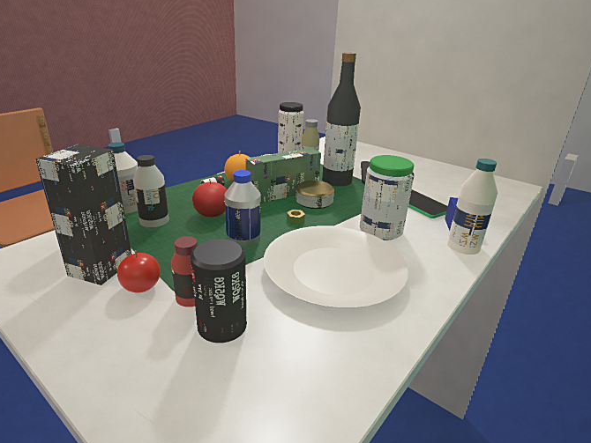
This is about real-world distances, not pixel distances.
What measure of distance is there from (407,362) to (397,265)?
19.0 centimetres

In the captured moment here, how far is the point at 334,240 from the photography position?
73.5 cm

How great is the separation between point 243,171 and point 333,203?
0.276 m

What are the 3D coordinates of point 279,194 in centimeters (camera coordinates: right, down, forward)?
(-3.7, -6.2, 89.6)

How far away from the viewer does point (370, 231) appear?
0.759 metres

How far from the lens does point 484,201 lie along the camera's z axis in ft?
2.234

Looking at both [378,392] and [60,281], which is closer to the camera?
[378,392]

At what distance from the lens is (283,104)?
1082 mm

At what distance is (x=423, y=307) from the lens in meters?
0.595

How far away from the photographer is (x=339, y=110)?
89.8cm

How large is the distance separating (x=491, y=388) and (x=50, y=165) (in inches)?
66.56

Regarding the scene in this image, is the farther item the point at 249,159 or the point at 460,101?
the point at 460,101

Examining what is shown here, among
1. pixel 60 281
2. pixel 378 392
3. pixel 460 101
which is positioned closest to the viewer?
pixel 378 392

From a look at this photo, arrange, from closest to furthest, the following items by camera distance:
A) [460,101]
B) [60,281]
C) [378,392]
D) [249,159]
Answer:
[378,392] < [60,281] < [249,159] < [460,101]

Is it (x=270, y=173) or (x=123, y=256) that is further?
(x=270, y=173)

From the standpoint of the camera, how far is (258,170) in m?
0.840

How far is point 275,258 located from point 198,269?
0.218 meters

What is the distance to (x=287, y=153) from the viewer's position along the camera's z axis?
2.931 ft

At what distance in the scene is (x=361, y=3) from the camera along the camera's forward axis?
1.160 metres

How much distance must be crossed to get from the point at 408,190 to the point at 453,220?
0.330 feet

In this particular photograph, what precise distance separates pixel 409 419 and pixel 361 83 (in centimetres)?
118.0

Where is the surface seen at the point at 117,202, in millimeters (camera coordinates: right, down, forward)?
(-273, -30, 604)

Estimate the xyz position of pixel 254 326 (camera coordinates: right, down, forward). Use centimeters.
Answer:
(-5.6, 14.3, 54.4)
